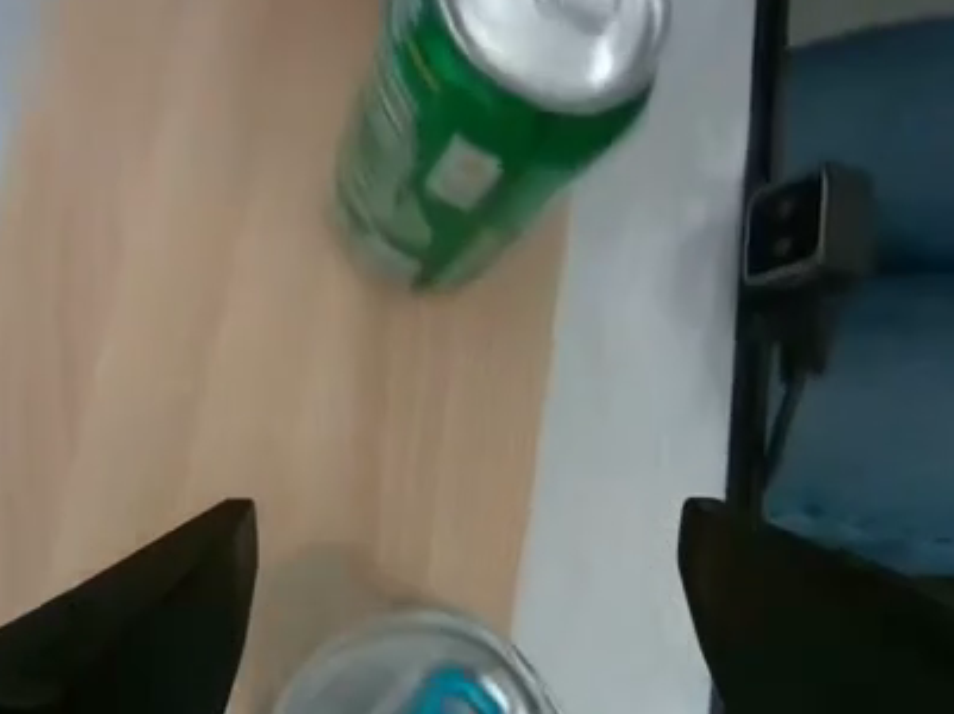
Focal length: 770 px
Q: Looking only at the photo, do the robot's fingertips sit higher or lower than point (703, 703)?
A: In the photo, the robot's fingertips appear higher than point (703, 703).
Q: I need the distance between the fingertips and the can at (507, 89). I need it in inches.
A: 3.6 in away.
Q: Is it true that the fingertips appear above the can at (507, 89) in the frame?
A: No.
